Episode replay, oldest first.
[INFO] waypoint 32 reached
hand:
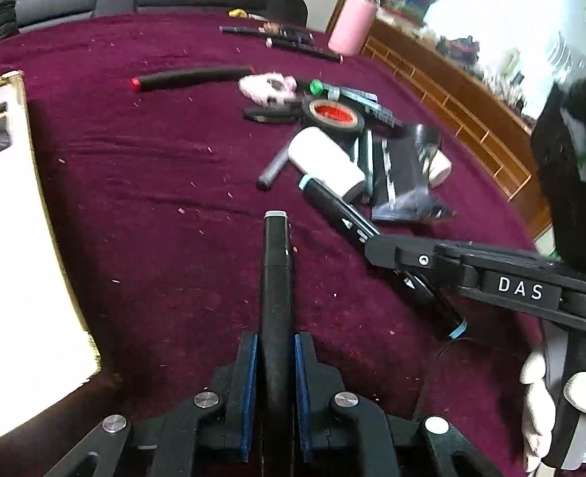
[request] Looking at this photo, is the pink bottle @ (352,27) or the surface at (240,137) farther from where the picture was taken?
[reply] The pink bottle @ (352,27).
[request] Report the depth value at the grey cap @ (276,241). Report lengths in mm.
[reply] Approx. 156 mm.
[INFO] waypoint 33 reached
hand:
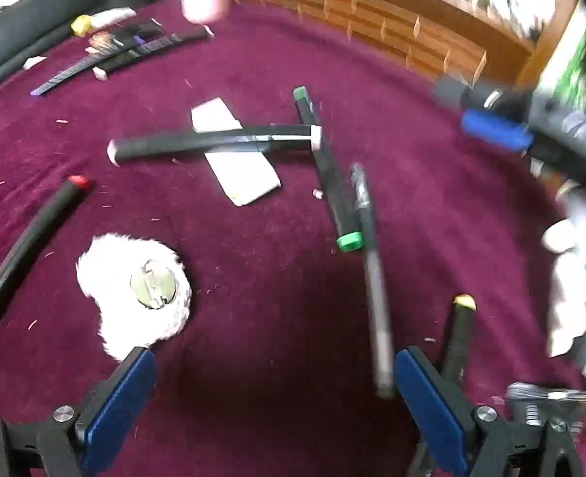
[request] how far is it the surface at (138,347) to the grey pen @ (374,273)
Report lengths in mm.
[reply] Approx. 129 mm.
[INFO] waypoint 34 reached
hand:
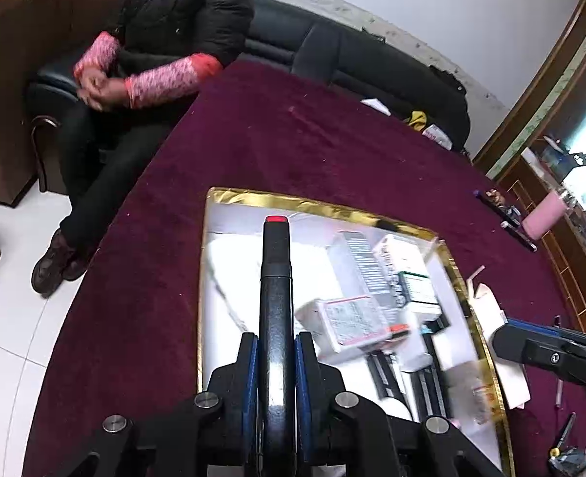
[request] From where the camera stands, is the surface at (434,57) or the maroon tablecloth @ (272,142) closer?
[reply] The maroon tablecloth @ (272,142).
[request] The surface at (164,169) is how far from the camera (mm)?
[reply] Approx. 242 mm.
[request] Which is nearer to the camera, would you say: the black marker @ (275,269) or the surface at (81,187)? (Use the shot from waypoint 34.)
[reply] The black marker @ (275,269).
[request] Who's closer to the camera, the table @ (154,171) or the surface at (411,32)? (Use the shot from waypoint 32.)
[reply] The table @ (154,171).
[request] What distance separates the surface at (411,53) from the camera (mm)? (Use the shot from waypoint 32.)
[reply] Approx. 965 mm.
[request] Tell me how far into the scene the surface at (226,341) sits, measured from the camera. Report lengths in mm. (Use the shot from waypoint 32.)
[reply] Approx. 141 mm.
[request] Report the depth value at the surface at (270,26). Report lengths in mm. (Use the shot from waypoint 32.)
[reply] Approx. 494 mm.
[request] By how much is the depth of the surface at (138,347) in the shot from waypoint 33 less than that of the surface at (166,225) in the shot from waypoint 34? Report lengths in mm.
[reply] 107 mm.
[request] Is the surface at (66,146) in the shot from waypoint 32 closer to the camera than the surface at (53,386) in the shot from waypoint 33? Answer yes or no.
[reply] No.
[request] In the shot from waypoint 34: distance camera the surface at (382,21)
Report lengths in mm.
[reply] Approx. 1211 mm.
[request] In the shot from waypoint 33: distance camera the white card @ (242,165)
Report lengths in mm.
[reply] Approx. 185 mm.
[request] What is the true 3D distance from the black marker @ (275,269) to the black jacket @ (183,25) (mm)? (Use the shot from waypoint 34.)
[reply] Approx. 780 mm.
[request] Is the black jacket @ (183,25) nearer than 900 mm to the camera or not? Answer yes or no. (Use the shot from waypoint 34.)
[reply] Yes.
